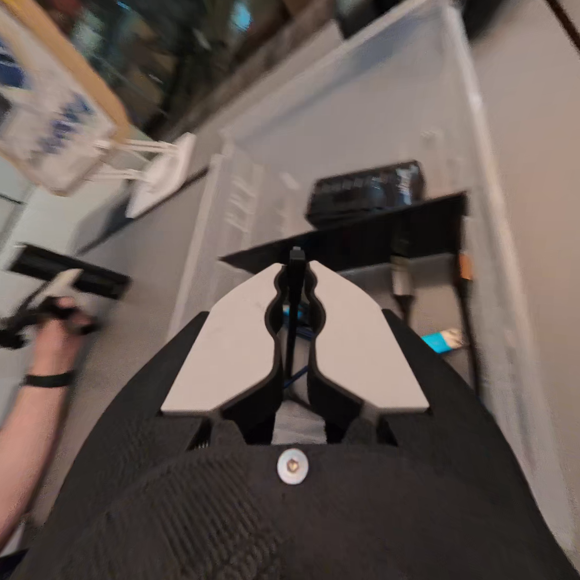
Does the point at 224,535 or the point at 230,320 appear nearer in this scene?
the point at 224,535

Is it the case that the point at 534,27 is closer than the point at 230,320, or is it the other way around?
the point at 230,320

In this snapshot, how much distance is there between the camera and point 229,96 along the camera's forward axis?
2.43 metres

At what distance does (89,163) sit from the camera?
478 mm

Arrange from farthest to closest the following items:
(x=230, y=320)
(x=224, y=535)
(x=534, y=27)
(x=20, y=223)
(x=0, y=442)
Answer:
(x=20, y=223), (x=0, y=442), (x=534, y=27), (x=230, y=320), (x=224, y=535)

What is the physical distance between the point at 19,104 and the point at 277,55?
2328mm

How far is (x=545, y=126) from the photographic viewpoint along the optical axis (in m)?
0.19

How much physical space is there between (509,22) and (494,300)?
0.30m

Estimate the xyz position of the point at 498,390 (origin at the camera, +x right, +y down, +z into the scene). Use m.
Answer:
(0.102, 0.049, 0.128)

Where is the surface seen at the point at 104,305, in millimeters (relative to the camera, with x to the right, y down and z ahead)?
(-400, 32, 589)

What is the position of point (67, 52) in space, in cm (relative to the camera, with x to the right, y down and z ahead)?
(-30.5, -32.8, 36.5)

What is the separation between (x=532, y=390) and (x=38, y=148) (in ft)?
2.47

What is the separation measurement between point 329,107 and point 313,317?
0.22 metres

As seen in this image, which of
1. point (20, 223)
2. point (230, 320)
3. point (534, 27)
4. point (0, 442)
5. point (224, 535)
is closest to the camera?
point (224, 535)

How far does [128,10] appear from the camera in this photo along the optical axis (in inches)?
120.87

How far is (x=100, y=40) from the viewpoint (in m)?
2.84

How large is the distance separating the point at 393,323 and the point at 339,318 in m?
0.02

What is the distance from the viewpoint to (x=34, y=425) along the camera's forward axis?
0.48 m

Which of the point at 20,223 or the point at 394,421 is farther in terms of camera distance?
the point at 20,223

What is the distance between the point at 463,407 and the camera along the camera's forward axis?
0.06m

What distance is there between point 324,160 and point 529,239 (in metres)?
0.20

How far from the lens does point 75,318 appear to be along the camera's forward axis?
0.52 metres

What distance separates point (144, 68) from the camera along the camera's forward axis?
3204 millimetres
